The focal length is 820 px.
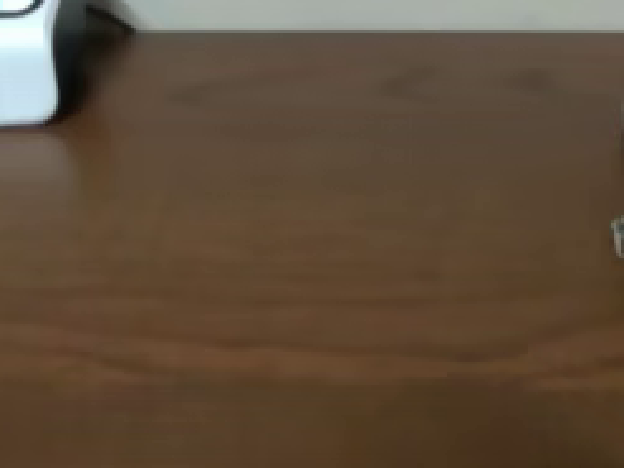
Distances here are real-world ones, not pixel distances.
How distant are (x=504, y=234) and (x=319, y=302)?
0.330 ft

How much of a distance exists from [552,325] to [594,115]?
19.3 centimetres

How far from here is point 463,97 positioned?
1.687 ft

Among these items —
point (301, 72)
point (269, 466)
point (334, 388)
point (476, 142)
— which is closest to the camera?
point (269, 466)

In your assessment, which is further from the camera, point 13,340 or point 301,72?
point 301,72

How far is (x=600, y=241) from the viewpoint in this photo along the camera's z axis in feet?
1.28

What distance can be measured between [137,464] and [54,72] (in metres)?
0.27

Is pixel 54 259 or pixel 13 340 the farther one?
pixel 54 259

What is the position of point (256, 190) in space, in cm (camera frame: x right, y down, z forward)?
(-2.9, -2.3, 43.9)

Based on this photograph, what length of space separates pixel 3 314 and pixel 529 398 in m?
0.23

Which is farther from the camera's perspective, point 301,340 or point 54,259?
point 54,259

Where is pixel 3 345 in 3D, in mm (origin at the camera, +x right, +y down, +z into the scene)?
(-129, 46, 357)

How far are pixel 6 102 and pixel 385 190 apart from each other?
236 mm

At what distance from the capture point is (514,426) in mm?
306

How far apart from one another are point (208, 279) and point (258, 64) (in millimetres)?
229

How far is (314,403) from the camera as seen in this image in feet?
1.05

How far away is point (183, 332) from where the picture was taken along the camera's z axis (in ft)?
1.17

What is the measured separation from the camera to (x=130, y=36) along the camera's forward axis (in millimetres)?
618

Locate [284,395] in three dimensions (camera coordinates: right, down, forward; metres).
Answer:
(-0.010, 0.062, 0.326)

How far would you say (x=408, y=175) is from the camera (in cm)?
44.6

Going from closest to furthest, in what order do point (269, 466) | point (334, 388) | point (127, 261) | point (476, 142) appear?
point (269, 466) → point (334, 388) → point (127, 261) → point (476, 142)

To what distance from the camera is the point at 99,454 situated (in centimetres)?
30.8

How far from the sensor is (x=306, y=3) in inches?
23.69
